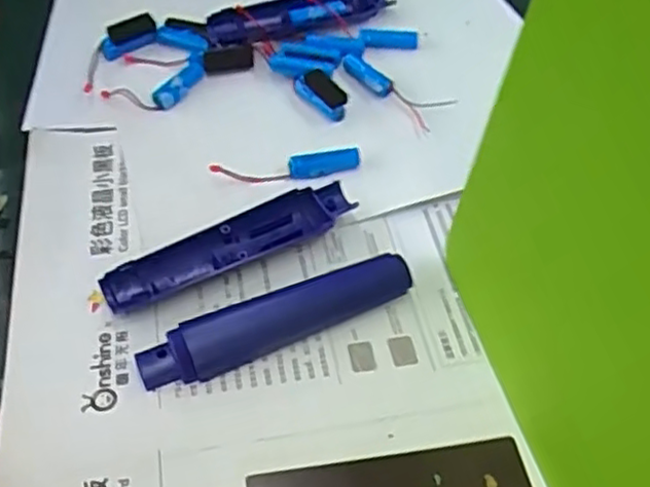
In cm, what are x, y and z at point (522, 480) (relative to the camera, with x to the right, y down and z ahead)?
(10.3, 12.3, 38.2)

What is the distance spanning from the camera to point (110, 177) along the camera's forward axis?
501mm

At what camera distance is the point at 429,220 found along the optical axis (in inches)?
19.58

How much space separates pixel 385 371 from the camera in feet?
1.377

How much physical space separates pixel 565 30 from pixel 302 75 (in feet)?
0.798

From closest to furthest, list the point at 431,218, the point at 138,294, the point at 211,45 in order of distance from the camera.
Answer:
the point at 138,294 < the point at 431,218 < the point at 211,45

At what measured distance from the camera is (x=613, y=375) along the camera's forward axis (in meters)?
0.542

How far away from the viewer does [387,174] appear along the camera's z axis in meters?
0.525

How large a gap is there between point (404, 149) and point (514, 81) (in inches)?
6.84

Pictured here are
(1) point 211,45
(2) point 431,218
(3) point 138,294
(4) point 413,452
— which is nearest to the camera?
(4) point 413,452

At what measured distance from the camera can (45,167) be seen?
51.9 cm

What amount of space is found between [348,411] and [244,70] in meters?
0.290

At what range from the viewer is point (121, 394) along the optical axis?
1.332 ft

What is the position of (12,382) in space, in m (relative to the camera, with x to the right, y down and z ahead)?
(-0.172, 0.077, 0.402)

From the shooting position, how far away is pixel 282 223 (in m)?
0.466

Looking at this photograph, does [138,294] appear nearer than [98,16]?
Yes

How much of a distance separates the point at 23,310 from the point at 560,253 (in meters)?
0.333

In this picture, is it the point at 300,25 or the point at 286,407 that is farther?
the point at 300,25

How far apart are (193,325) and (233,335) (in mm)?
24

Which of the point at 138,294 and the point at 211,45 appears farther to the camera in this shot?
the point at 211,45

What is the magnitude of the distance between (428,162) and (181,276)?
199 millimetres

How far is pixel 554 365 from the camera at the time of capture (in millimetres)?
529

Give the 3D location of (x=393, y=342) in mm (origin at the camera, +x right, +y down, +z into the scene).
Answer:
(40, 58, 432)
